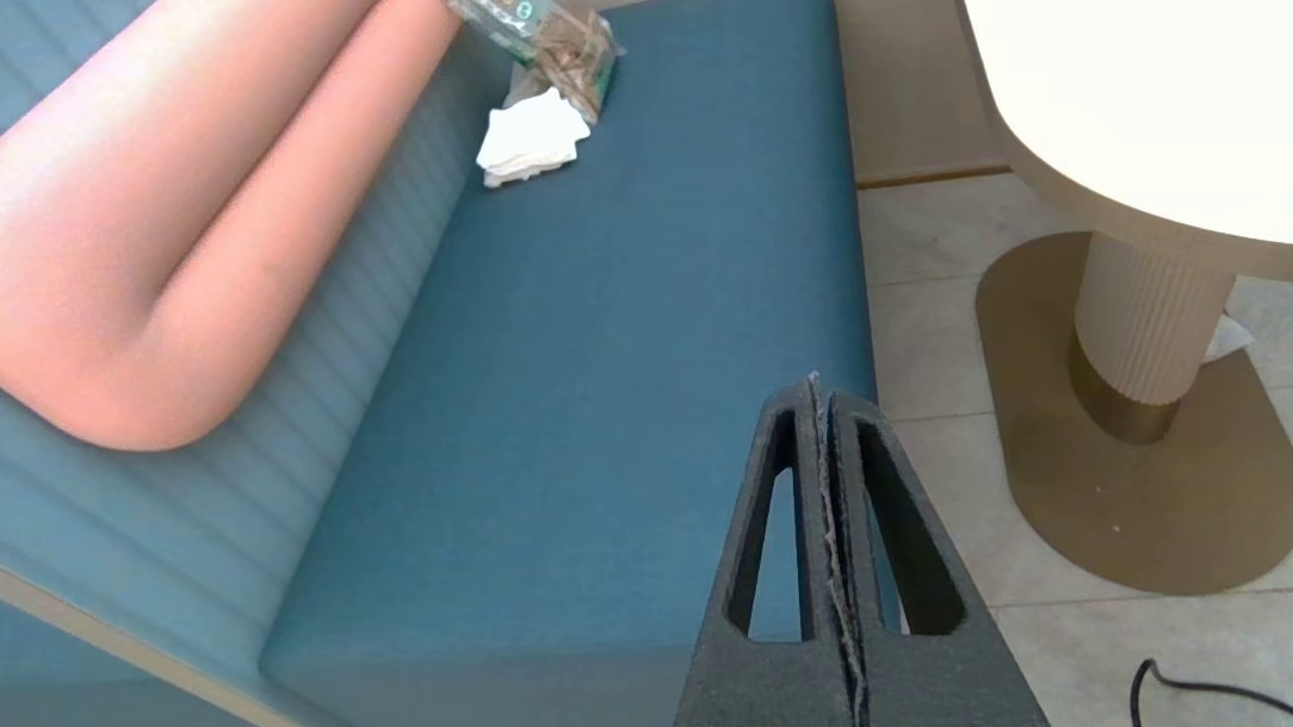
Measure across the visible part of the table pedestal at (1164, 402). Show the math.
True span ≈ 41.2 cm
Endpoints: (1005, 459), (1253, 371)
Apparent span = sqrt((1253 - 1005)^2 + (459 - 371)^2) = 263 px
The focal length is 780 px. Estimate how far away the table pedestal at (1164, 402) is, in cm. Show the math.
Distance from the camera = focal length * true span / apparent span = 780 * 41.2 / 263 = 122.2 cm
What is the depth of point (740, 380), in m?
0.728
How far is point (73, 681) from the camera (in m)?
0.651
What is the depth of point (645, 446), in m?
0.700
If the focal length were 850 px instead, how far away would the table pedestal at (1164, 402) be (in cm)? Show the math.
Distance from the camera = focal length * true span / apparent span = 850 * 41.2 / 263 = 133.2 cm
